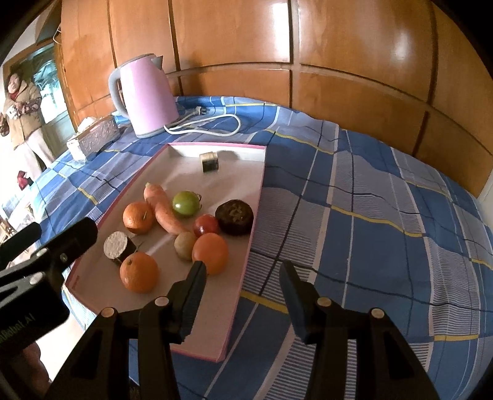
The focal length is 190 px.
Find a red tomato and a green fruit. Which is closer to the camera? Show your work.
Red tomato: at (205, 225), depth ≈ 19.2 cm
Green fruit: at (185, 202), depth ≈ 21.3 cm
Compare the depths: 19.2 < 21.3
Answer: red tomato
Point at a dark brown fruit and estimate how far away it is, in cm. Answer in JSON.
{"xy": [234, 217], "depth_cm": 19.9}
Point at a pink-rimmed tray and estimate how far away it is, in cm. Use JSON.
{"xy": [209, 314], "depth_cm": 15.1}
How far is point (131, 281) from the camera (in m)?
0.14
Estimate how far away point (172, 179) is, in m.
0.29
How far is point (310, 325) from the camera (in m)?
0.07
